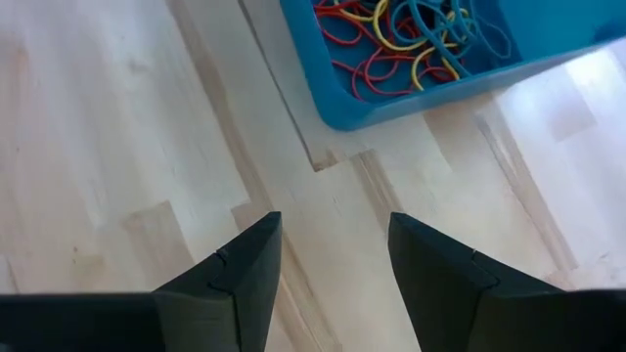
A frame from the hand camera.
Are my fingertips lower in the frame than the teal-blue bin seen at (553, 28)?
yes
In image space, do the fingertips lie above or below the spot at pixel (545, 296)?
above
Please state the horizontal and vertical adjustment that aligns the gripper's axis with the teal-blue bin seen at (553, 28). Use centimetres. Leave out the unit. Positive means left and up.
-16.5, 7.6
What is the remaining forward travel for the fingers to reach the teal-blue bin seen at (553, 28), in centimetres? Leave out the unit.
15.6
